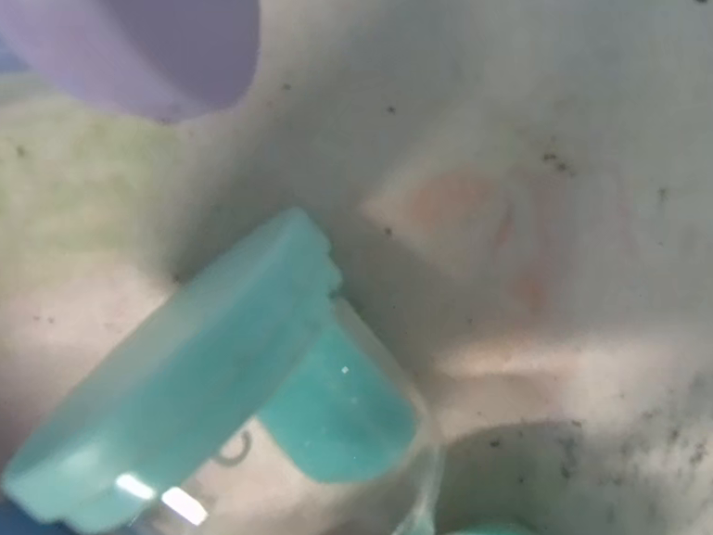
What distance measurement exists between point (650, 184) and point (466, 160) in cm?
2.8

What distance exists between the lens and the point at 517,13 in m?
0.081

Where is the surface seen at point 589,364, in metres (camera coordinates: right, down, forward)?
(0.040, 0.015, 0.101)

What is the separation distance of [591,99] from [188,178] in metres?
0.060

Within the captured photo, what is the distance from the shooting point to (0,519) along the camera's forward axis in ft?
0.411

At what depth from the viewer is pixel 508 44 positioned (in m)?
0.083

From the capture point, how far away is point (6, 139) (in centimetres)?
10.0

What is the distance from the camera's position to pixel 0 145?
0.101 meters

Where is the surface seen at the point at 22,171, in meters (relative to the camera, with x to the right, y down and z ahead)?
(-0.049, -0.014, 0.102)

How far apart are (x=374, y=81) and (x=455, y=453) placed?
63 millimetres

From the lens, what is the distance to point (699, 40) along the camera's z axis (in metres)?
0.079

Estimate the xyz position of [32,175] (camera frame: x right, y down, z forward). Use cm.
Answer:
(-4.8, -1.3, 10.2)

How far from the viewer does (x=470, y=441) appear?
11.1cm

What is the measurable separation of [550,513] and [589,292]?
0.044 m

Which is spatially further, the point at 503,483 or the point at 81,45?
the point at 503,483

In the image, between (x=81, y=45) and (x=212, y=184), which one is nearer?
(x=81, y=45)

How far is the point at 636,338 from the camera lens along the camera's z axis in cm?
9.8

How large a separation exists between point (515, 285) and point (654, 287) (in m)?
0.022

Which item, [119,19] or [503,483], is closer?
[119,19]

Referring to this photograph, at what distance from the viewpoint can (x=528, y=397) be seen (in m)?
0.106
